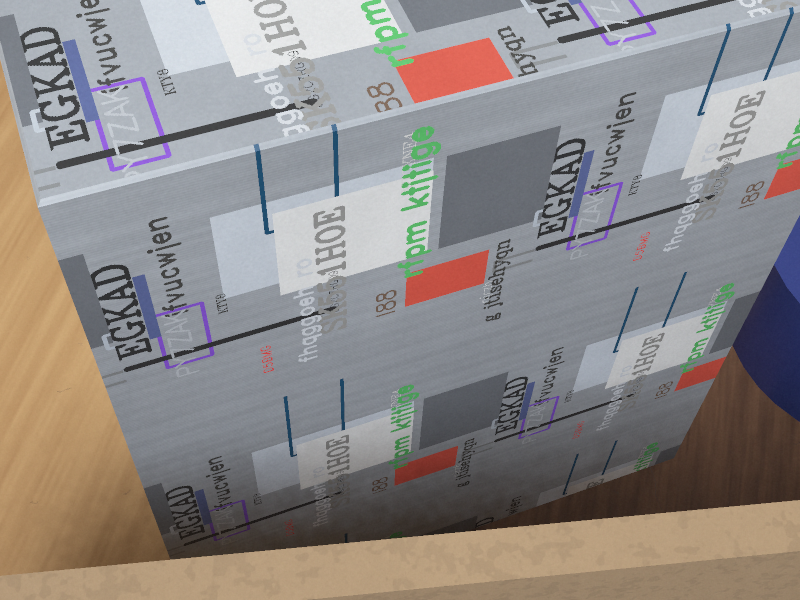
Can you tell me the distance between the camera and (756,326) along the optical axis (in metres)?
0.371

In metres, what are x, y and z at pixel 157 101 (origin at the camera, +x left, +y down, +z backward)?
(0.039, -0.032, -0.180)

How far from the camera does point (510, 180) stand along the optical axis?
20.7 cm

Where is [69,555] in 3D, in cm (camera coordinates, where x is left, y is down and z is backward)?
(10.2, 7.9, -34.1)

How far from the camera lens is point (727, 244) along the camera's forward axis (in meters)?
0.259

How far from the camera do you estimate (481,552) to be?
16.6 cm

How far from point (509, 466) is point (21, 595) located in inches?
7.09

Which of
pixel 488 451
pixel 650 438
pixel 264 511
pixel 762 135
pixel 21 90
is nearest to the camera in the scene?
pixel 21 90

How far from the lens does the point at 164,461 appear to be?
0.798 feet

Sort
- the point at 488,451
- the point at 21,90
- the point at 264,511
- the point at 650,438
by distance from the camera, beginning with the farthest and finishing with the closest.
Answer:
1. the point at 650,438
2. the point at 488,451
3. the point at 264,511
4. the point at 21,90

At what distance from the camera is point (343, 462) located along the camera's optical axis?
27.6 centimetres

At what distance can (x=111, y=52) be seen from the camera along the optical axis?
18.6cm

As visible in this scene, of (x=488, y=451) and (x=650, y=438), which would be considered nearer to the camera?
(x=488, y=451)

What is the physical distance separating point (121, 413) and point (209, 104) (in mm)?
73

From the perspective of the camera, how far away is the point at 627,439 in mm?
336

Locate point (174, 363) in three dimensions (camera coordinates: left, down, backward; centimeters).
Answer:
(4.4, 1.2, -21.4)

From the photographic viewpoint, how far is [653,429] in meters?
0.337

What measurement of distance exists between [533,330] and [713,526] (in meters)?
0.094

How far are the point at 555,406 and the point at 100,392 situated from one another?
6.39 inches

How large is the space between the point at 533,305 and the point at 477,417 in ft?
0.155

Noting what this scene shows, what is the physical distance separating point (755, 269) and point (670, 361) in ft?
0.126

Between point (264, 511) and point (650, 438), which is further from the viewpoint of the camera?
point (650, 438)
